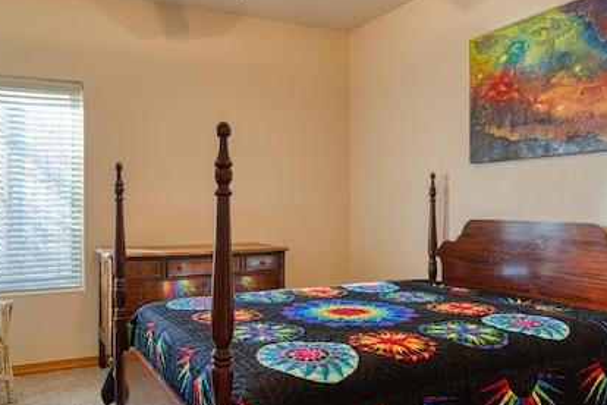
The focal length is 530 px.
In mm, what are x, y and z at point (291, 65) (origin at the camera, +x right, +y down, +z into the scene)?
(-113, -1201, 4663)

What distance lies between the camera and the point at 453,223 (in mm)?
3777

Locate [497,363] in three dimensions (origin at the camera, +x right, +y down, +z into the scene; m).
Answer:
(0.71, 0.59, 1.96)

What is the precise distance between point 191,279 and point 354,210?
5.91ft

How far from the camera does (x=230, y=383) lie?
4.99 ft

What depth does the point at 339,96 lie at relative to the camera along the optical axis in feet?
16.1

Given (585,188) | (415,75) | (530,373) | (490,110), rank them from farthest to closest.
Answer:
(415,75) → (490,110) → (585,188) → (530,373)

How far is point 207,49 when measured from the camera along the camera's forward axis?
4301mm

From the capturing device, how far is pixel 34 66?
12.1 ft

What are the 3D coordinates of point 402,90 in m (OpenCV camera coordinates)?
(0.78, -0.89, 4.26)

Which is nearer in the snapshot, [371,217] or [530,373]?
[530,373]

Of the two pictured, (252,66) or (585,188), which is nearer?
(585,188)

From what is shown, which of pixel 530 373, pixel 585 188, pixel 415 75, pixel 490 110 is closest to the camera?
pixel 530 373

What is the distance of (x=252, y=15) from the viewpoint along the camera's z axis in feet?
14.6

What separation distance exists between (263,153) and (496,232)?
81.2 inches

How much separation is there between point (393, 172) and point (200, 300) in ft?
7.25

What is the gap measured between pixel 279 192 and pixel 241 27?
1.43 meters

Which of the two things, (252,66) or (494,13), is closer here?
(494,13)

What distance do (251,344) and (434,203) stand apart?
2.29m

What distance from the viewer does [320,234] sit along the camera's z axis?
4814mm

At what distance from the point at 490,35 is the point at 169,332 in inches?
106

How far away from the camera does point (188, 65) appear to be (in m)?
4.23

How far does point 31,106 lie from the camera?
374cm
